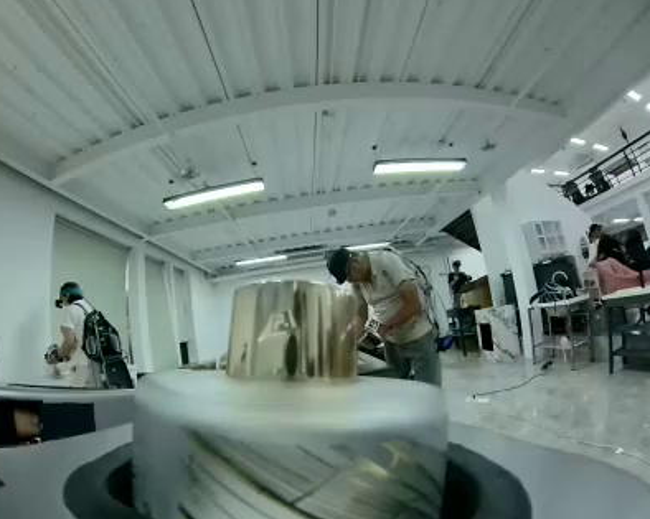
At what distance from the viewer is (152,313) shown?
11.616ft

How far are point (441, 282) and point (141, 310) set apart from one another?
559.4 centimetres

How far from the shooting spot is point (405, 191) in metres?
3.813

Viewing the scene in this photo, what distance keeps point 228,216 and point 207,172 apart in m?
0.932

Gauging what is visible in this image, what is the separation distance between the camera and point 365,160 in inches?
121.70

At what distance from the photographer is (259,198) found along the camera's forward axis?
350.3 centimetres

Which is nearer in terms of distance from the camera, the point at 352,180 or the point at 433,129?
the point at 433,129

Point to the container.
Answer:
(291, 437)

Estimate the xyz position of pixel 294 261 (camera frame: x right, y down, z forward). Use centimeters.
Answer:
(-59.3, 2.6, 486.7)

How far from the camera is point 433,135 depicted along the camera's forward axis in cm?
273.9

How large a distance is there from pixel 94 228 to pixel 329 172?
3.187 meters

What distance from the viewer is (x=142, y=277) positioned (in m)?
3.345

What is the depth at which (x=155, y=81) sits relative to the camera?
4.643ft

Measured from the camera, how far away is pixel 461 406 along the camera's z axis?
2.021 m

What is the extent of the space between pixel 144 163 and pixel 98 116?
750 mm

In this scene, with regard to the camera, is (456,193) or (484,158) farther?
(456,193)

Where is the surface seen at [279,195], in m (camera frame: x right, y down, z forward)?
(-0.639, -0.936, 3.540)

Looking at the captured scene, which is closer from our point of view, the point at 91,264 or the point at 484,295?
the point at 91,264
